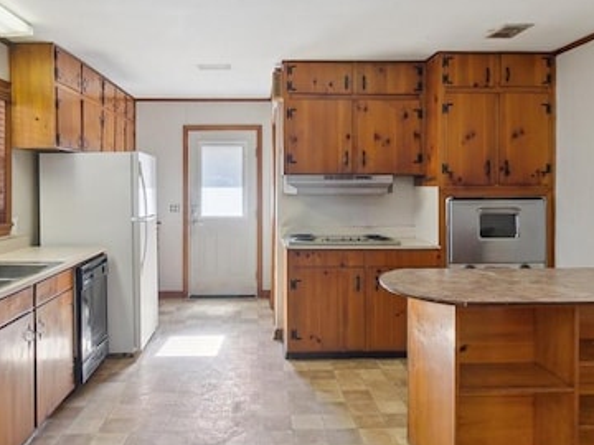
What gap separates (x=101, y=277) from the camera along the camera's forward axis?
13.3ft

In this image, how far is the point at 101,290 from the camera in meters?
4.05

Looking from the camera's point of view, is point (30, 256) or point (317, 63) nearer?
point (30, 256)

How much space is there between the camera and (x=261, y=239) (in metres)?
6.72

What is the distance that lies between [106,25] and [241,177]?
10.8ft

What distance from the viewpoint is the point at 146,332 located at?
4.59 meters

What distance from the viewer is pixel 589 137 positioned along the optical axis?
4.05 meters

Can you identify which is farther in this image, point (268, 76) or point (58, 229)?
point (268, 76)

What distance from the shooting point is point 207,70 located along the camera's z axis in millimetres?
4951

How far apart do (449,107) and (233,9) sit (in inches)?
77.7

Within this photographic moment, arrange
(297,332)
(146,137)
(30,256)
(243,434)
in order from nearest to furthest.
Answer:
1. (243,434)
2. (30,256)
3. (297,332)
4. (146,137)

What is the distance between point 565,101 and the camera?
14.4 feet

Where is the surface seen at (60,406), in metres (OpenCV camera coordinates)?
(-1.49, 1.15, 3.32)

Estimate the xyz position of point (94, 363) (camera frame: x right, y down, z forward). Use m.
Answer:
(-1.46, 1.02, 3.83)

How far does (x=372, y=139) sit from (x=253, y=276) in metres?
2.74

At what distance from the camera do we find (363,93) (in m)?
4.66

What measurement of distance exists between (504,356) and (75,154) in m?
3.36

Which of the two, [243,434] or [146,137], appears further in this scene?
[146,137]

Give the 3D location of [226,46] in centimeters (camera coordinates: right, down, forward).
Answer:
(-54, -133, 416)

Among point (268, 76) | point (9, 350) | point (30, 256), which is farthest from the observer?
point (268, 76)

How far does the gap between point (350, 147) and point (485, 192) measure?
1126 mm

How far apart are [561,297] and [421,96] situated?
2794mm

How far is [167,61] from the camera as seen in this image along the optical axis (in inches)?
182
